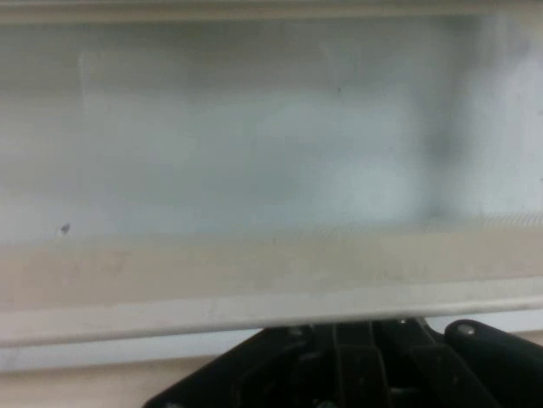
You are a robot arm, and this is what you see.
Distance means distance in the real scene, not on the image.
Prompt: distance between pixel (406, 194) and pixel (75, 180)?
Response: 22 cm

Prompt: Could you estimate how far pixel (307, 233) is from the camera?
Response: 34 cm

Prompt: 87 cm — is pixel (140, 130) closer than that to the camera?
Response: Yes

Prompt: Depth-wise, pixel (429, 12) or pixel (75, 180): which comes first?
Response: Pixel (75, 180)

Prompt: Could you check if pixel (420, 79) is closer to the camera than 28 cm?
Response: No

